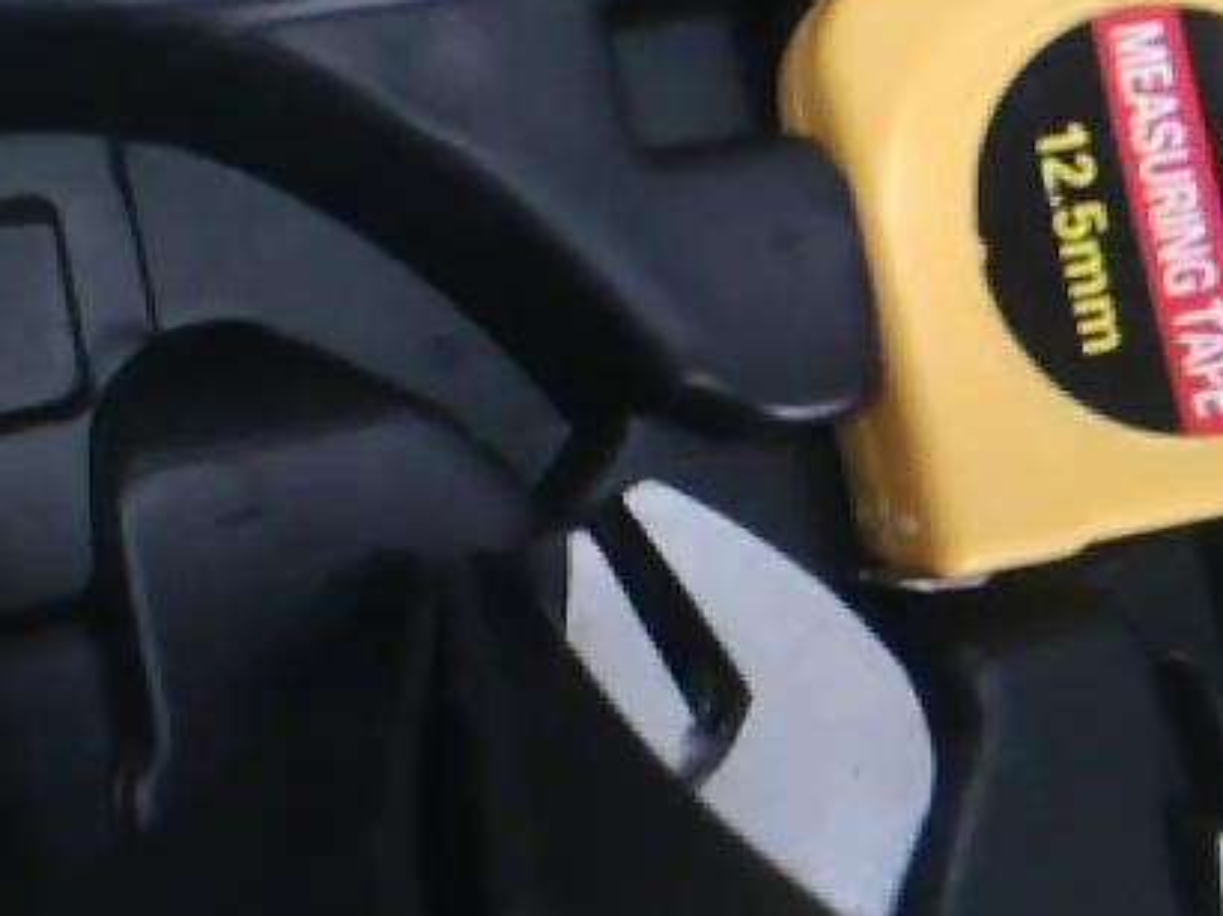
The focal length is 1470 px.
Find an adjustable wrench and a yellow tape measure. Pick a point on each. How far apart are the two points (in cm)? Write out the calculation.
Adjustable wrench: at (794, 729), depth ~ 11.4 cm
Yellow tape measure: at (1093, 237), depth ~ 12.5 cm
Gap in the image plane ~ 4.7 cm
Depth gap = 12.5 - 11.4 = 1.1 cm
Straight-line distance = sqrt(gap in the image plane**2 + depth gap**2) = sqrt(4.7**2 + 1.1**2) = 4.8 cm
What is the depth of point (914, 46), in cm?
12.6
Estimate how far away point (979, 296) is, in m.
0.123
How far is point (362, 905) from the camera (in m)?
0.067
